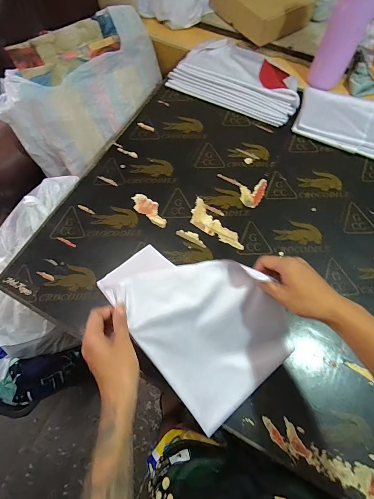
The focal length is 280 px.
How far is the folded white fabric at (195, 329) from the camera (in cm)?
46.8
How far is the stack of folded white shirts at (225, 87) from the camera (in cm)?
80.5
